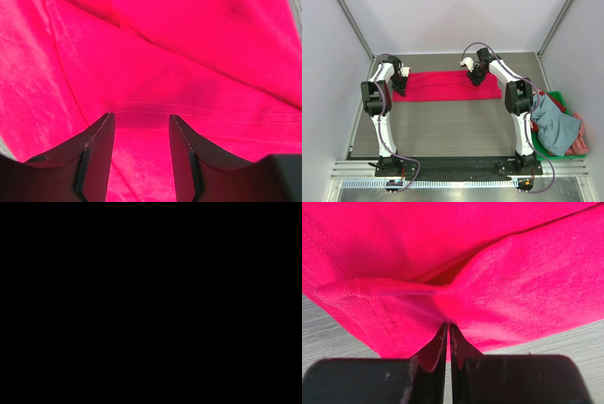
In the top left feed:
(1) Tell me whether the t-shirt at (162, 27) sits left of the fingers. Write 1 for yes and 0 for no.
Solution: 0
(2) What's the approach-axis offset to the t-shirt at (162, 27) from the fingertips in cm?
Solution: 4.6 cm
